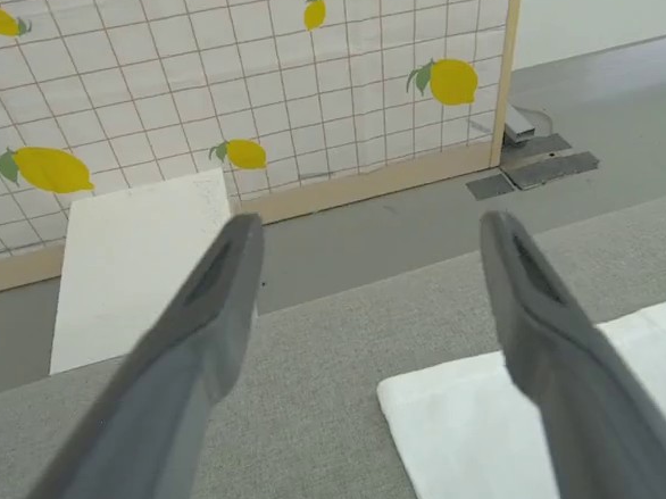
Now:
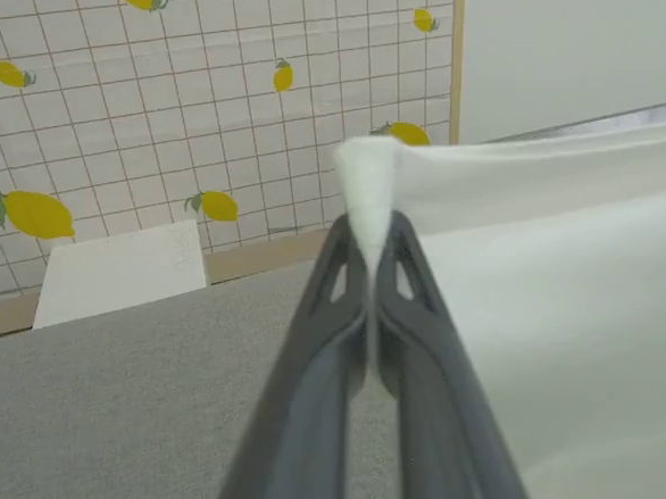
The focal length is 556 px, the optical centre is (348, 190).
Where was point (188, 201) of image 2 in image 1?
[212, 150]
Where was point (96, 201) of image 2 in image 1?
[113, 154]
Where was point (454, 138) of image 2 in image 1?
[506, 73]
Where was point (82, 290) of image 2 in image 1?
[106, 245]
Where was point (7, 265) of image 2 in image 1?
[26, 220]
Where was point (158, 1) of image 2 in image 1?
out of view
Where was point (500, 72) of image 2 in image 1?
out of view
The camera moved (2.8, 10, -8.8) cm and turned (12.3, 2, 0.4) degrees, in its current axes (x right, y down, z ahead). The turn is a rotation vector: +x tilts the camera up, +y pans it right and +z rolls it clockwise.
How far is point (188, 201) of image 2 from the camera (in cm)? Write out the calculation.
Same point in image 1: (212, 150)
Lens distortion: small
With the camera's turn undone = (212, 150) rotated by (-12.3, -2, -0.4) degrees = (190, 271)
Shift in y = 271 - 201 = 70 px
Pixels from centre = 271 - 190 = 81 px
Depth = (focal length * move down - pixels from centre * move ahead) / shift = (556 * 10 - 81 * (-8.8)) / 70 = (5560 - (-712.8)) / 70 = 6272.8 / 70 = 89.6 cm
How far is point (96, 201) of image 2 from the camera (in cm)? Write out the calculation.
Same point in image 1: (113, 154)
Lens distortion: small
With the camera's turn undone = (113, 154) rotated by (-12.3, -2, -0.4) degrees = (87, 276)
Shift in y = 276 - 201 = 75 px
Pixels from centre = 276 - 190 = 86 px
Depth = (focal length * move down - pixels from centre * move ahead) / shift = (556 * 10 - 86 * (-8.8)) / 75 = (5560 - (-756.8)) / 75 = 6316.8 / 75 = 84.2 cm
